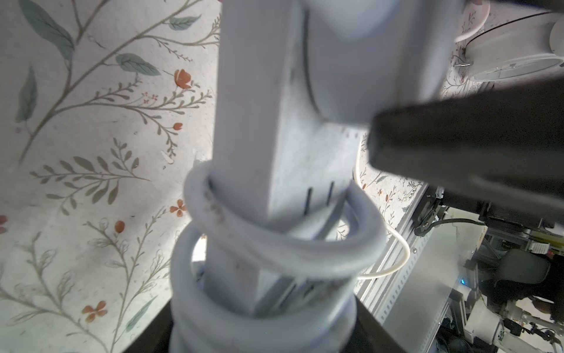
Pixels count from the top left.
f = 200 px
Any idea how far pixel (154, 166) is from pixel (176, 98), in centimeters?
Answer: 4.4
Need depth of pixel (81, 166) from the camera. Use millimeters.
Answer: 114
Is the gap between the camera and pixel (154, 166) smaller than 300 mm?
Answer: yes
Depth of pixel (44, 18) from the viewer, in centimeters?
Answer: 9.6
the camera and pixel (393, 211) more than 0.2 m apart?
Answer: yes
